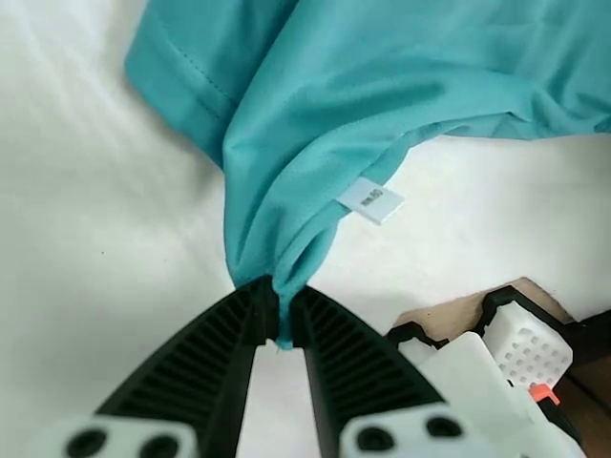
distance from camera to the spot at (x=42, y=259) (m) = 0.17
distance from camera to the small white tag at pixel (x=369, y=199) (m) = 0.13
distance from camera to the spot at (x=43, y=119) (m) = 0.14
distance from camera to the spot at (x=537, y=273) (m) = 0.22
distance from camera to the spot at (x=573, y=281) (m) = 0.23
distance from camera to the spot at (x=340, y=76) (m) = 0.14
